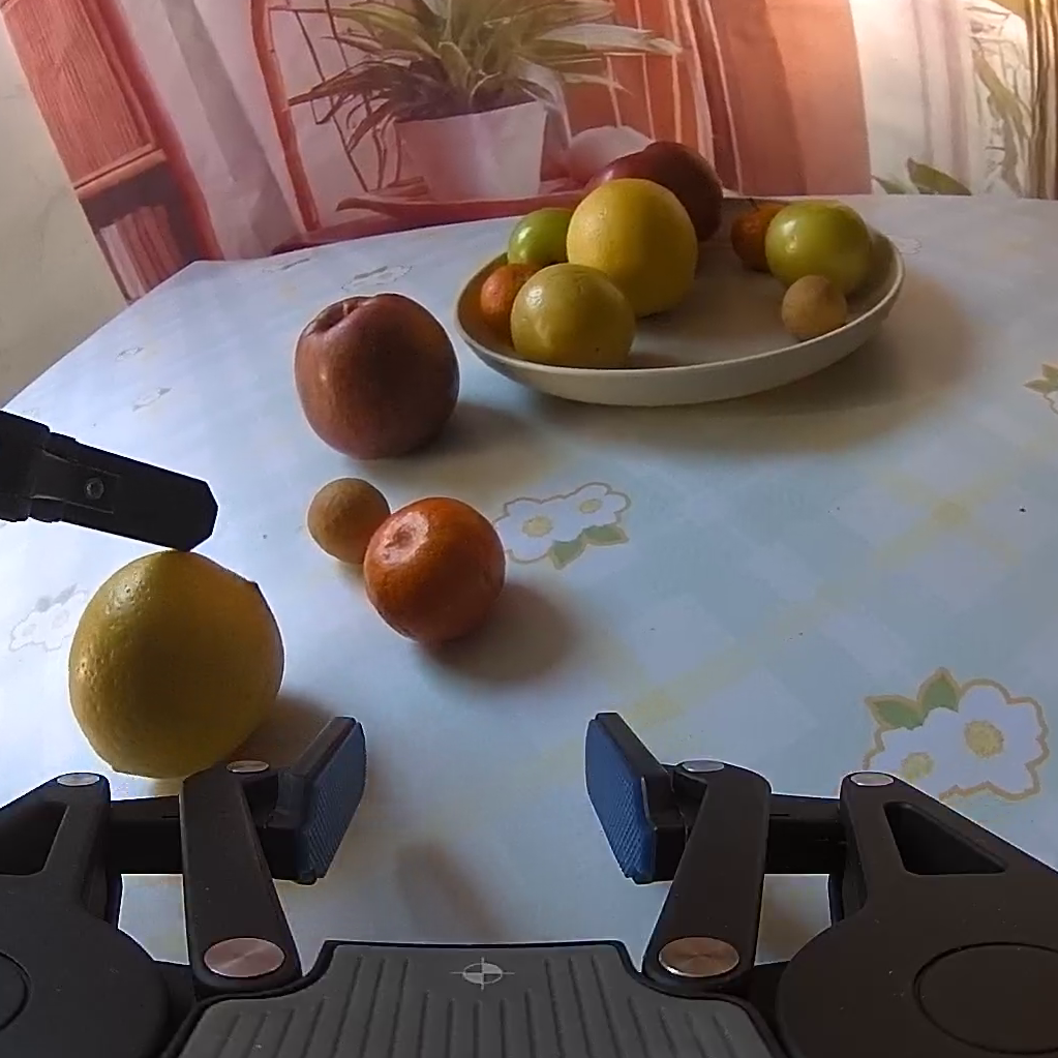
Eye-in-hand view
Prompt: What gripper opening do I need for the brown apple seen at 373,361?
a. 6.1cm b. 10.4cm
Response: a.

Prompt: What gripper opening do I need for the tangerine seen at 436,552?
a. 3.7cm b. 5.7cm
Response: a.

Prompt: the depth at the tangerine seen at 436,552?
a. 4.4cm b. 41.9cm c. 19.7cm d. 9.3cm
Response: c.

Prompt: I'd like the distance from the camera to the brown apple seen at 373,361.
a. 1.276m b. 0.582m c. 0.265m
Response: c.

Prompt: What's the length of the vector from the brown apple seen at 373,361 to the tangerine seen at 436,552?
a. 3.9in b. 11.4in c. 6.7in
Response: a.

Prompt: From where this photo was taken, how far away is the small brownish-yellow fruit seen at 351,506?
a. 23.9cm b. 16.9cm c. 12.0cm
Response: a.

